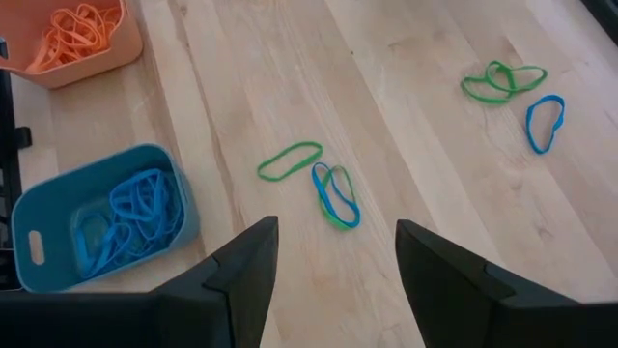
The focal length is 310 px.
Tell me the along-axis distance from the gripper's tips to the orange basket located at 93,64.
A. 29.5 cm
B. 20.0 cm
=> A
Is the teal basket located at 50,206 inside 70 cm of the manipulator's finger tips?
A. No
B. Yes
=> B
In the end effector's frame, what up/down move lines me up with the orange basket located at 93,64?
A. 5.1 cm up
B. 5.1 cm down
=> A
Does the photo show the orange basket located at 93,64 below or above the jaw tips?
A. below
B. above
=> B
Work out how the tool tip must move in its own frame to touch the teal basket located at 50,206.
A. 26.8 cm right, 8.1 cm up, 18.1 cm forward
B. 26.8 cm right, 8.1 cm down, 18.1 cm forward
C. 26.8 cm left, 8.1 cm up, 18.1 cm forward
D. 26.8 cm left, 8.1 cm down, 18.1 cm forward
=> D
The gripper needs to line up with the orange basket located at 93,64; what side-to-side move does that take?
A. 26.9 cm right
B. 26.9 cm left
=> B
